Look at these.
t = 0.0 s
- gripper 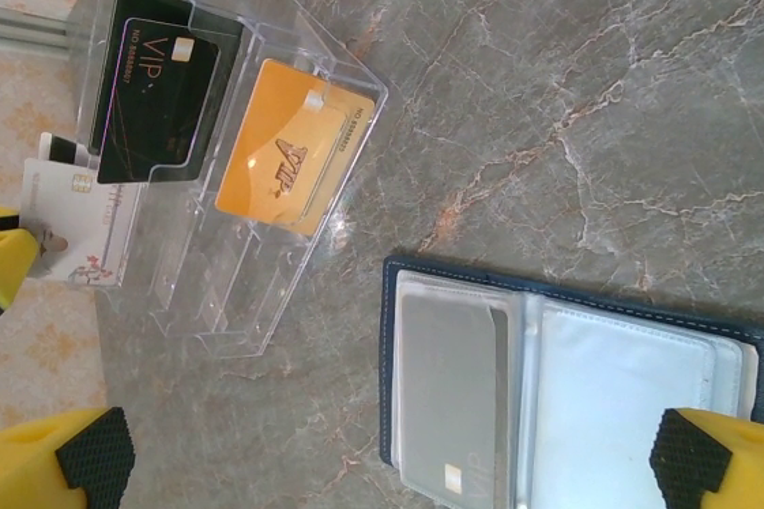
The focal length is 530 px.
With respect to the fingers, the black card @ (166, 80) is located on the left.
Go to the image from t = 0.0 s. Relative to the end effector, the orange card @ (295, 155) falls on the left.
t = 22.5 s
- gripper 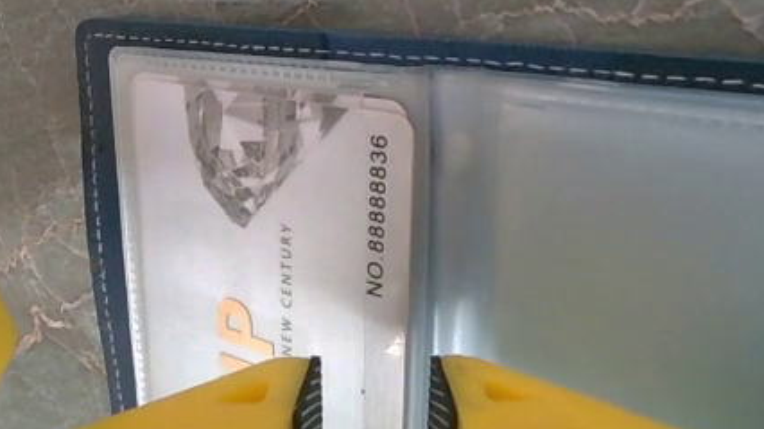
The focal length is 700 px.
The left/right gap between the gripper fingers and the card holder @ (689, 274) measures 0.042 metres to the right.
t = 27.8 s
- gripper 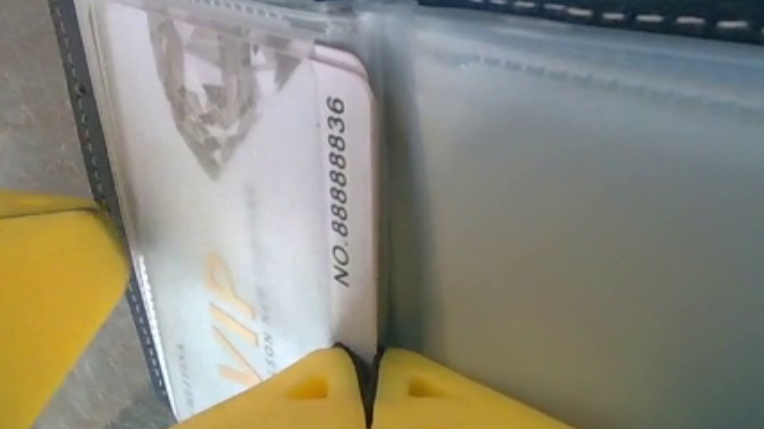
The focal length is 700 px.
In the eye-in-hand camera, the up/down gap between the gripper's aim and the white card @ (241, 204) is 0.018 metres up.
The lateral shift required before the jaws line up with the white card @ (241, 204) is 0.019 metres to the left.
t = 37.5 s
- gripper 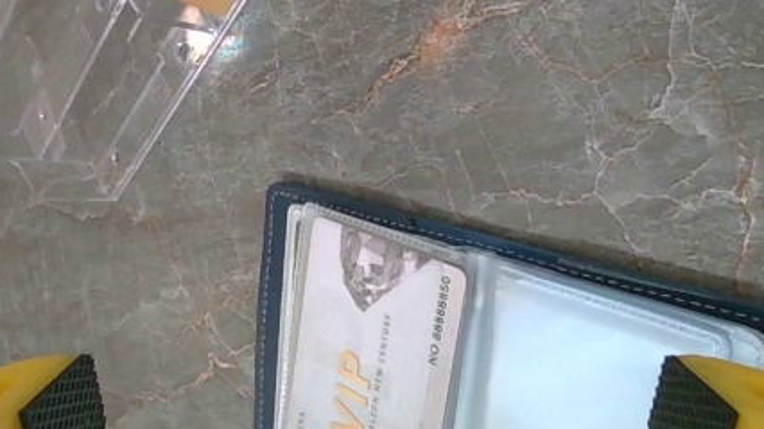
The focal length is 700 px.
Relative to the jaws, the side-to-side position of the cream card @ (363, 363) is 0.003 metres to the left.
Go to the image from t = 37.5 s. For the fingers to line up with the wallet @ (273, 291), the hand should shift 0.033 metres to the left.
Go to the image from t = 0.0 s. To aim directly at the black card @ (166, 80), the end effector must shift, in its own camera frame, up.
